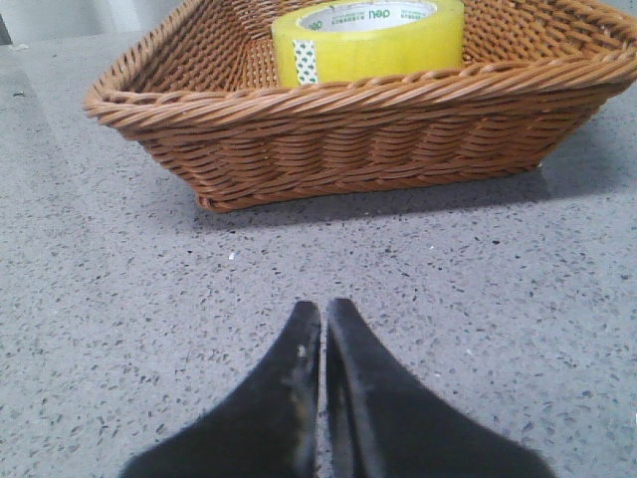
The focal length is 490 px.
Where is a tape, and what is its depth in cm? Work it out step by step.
Location: (368, 40)
Endpoints: (273, 47), (463, 30)
Size in the image = √((463 - 273)² + (47 - 30)²) = 191 px
True size ≈ 10.4 cm
Depth = focal length × true size / size in the image = 490 × 10.4 / 191 = 26.7 cm
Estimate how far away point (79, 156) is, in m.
0.319
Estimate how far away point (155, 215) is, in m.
0.252
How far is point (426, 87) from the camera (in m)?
0.182
